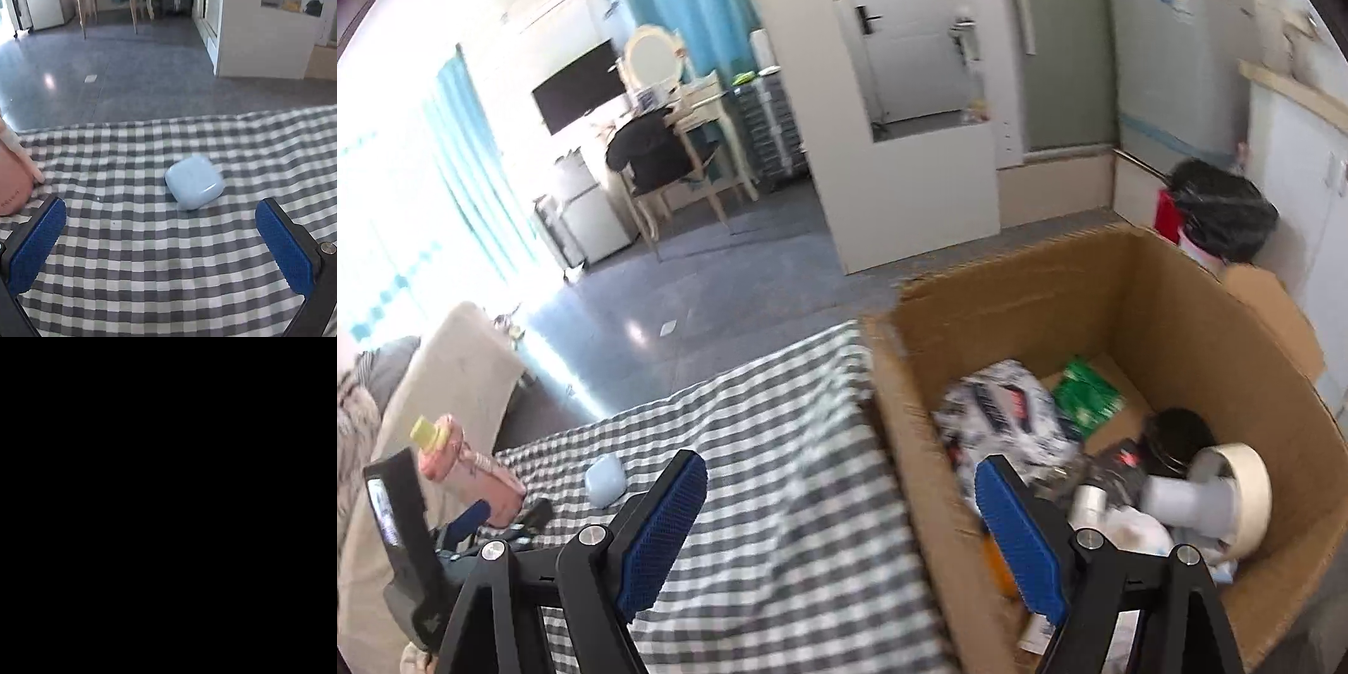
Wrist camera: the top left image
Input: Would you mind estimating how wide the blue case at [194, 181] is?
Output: 4.9 centimeters
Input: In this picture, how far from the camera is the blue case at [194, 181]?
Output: 20.7 centimeters
